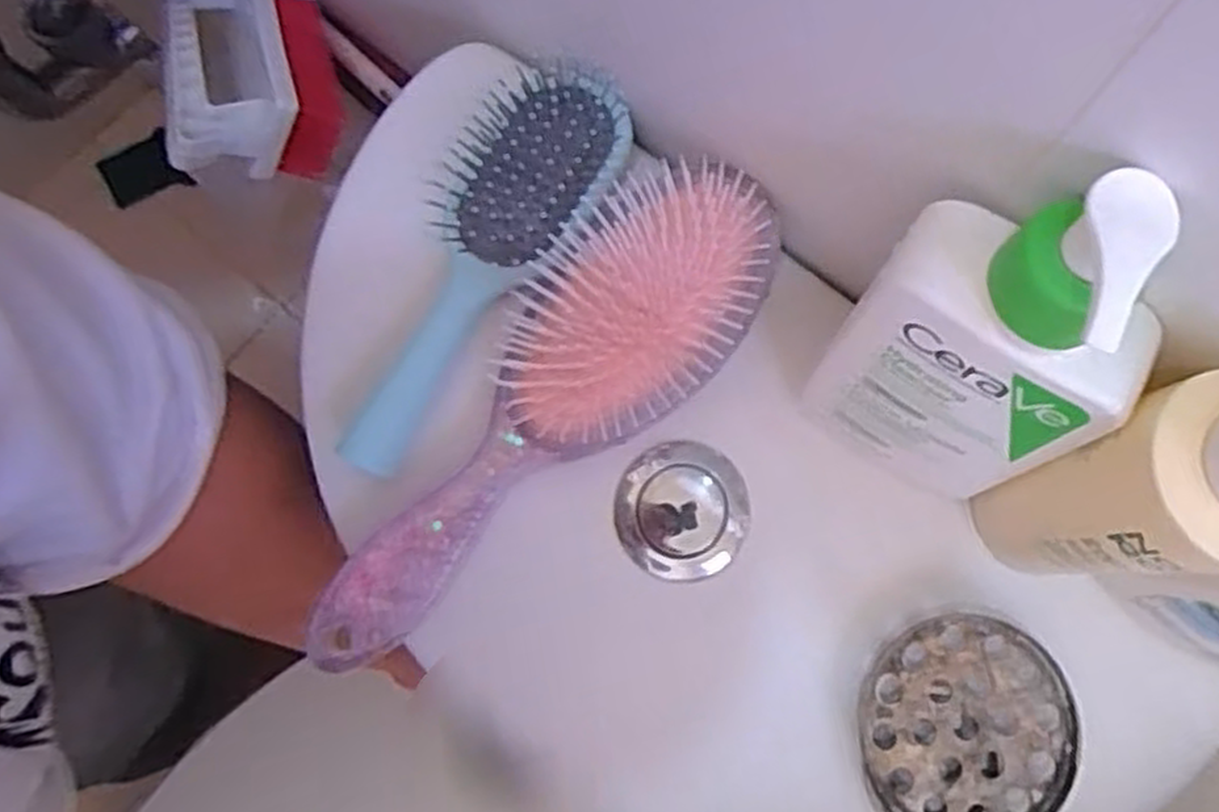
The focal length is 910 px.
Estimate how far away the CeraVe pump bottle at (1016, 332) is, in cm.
26.4
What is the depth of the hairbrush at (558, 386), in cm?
31.5
